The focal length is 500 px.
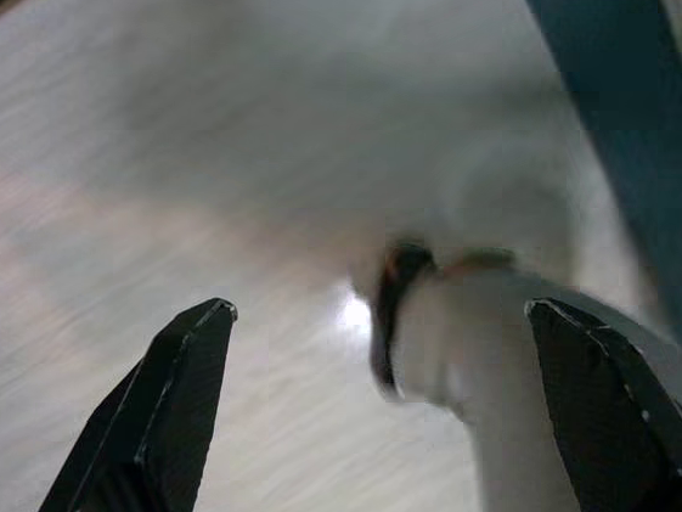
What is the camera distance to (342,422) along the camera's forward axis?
0.591m

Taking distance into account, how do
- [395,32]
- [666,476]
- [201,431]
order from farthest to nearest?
[395,32]
[201,431]
[666,476]

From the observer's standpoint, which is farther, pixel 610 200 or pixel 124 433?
pixel 610 200

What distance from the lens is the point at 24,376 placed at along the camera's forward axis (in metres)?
0.561

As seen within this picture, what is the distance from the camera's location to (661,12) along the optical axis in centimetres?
38.2

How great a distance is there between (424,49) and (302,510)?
557mm

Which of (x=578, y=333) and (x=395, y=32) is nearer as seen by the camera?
(x=578, y=333)

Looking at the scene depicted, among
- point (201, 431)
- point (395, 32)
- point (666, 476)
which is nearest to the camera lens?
point (666, 476)

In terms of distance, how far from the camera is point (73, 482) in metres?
0.063

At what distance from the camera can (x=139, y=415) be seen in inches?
2.80

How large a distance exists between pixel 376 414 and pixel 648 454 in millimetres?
552

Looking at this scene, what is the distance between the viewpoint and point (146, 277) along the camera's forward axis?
21.83 inches

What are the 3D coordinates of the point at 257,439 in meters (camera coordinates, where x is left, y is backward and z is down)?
(0.101, -0.588, 0.221)

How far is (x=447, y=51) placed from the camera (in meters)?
0.540

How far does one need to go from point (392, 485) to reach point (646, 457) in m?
0.588

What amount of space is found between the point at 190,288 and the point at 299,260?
0.128 meters

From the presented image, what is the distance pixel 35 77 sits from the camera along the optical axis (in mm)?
534

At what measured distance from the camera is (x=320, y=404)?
58.8cm

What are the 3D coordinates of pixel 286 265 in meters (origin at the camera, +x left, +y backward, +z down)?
(0.063, -0.572, 0.011)

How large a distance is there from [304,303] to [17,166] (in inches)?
13.75

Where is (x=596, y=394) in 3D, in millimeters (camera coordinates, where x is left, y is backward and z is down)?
(-43, -82, 23)

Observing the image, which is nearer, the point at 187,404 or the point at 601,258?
the point at 187,404
